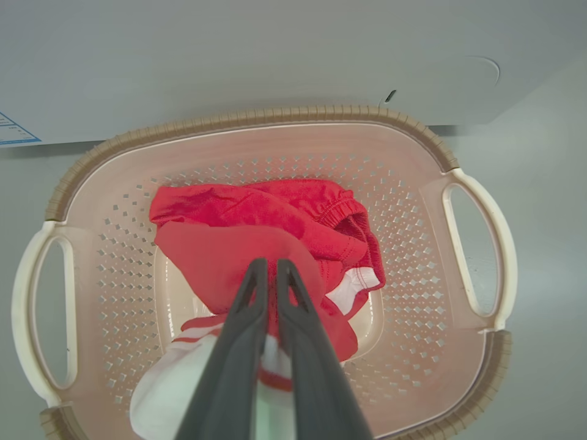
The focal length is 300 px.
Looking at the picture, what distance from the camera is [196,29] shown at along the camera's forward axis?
0.594 ft

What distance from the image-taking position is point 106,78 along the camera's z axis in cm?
19.8

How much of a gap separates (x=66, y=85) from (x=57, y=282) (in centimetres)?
17.4

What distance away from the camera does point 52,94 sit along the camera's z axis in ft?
0.645

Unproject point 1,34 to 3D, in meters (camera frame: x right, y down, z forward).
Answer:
(-0.163, -0.105, 0.150)

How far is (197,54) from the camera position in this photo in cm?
19.6

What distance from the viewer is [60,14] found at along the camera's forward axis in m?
0.154

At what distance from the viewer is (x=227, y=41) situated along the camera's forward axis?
0.191 meters

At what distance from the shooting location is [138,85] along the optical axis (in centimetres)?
20.9

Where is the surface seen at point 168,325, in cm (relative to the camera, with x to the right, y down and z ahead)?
(-11.1, 9.4, 25.3)

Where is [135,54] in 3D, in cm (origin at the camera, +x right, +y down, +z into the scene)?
(-10.2, -10.7, 18.7)

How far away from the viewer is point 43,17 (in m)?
0.152

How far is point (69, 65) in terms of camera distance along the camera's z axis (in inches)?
7.15
